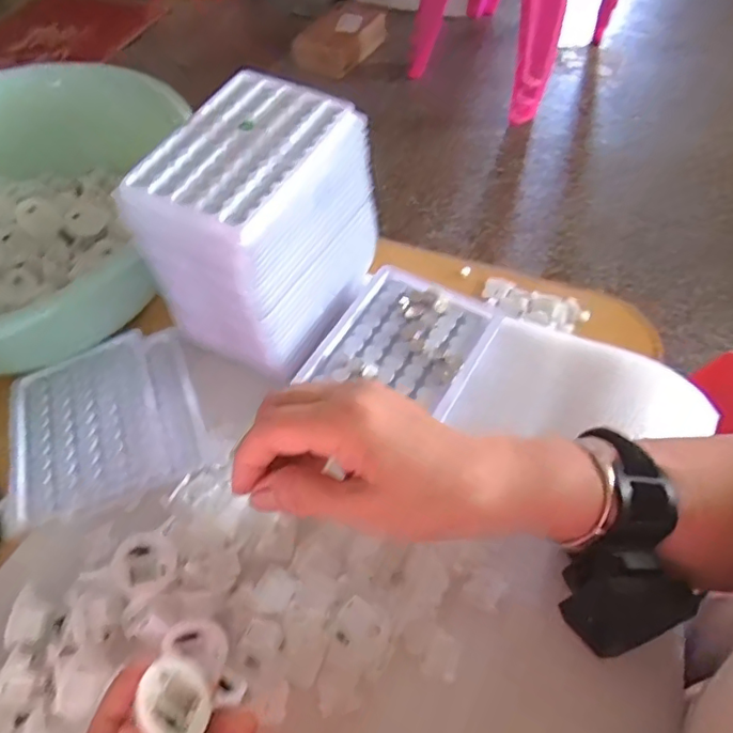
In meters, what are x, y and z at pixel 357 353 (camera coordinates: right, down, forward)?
(-0.006, -0.009, 0.402)

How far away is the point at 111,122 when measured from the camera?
516 millimetres

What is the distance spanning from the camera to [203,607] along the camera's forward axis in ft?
1.037

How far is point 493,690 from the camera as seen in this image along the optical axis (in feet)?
0.993

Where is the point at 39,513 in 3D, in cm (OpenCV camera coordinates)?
(-19.5, 8.7, 35.5)

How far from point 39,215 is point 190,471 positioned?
0.270 metres

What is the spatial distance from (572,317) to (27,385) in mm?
394

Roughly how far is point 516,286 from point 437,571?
0.234 metres

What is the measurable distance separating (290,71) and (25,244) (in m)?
1.956

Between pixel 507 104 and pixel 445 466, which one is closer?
pixel 445 466

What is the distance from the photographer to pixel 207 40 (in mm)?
1982

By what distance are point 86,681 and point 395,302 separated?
0.284 m

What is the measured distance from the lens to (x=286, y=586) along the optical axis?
327mm

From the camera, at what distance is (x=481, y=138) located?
182.5cm

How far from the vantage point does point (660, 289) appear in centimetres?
144.5

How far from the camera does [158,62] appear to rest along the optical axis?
202.1 centimetres

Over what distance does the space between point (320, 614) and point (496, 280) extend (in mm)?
276

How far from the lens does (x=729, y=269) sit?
55.43 inches

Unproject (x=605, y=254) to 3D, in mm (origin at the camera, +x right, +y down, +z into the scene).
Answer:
(584, -273, 1461)

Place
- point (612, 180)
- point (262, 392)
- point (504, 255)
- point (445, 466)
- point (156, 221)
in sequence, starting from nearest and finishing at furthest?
1. point (445, 466)
2. point (156, 221)
3. point (262, 392)
4. point (504, 255)
5. point (612, 180)

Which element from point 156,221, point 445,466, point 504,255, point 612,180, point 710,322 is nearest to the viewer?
point 445,466

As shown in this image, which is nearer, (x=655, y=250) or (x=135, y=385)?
(x=135, y=385)

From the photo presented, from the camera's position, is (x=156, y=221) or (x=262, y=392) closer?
(x=156, y=221)
